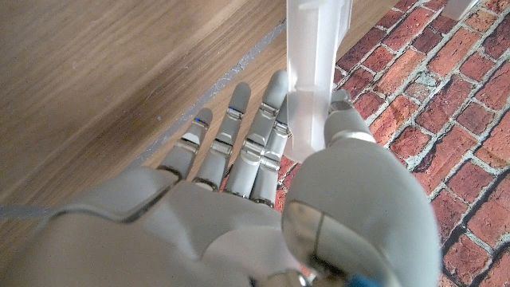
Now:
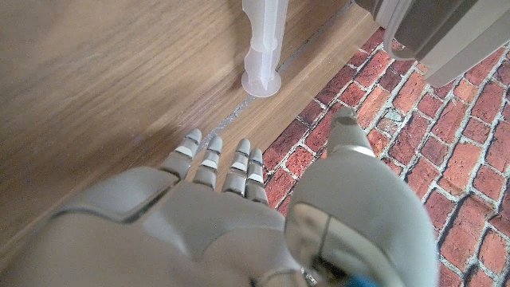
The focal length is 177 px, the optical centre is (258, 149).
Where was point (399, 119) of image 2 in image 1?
[433, 84]
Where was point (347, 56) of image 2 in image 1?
[375, 17]
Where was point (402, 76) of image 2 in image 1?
[444, 34]
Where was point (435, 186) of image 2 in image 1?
[470, 156]
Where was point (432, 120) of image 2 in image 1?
[477, 84]
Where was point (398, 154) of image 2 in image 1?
[427, 121]
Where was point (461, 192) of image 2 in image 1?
[505, 164]
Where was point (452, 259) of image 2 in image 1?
[481, 234]
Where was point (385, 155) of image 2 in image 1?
[411, 122]
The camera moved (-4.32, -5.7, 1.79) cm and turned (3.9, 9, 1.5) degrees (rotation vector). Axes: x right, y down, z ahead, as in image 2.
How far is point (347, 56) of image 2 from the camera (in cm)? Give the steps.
In image 1: (375, 17)
Lens distortion: small, but non-square pixels can throw off triangulation
Estimated depth ≈ 59.6 cm
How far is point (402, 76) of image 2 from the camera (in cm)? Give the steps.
In image 1: (444, 34)
Lens distortion: small, but non-square pixels can throw off triangulation
Estimated depth ≈ 62.6 cm
